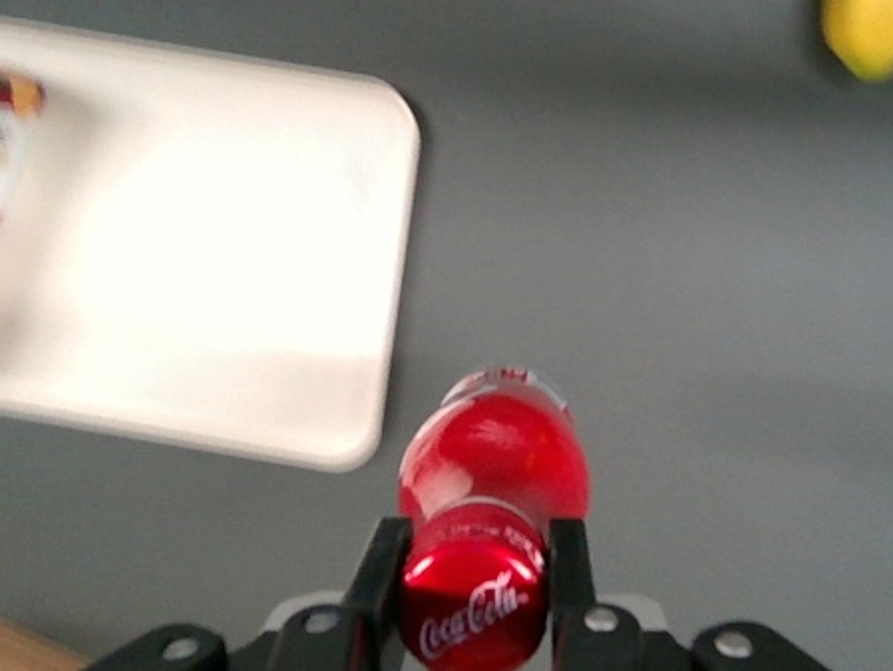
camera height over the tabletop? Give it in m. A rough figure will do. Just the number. 0.51
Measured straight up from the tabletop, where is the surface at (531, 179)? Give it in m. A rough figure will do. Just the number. 0.00
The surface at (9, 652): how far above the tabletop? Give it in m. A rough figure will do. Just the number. 0.02
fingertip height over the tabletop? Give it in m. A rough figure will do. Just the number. 0.37
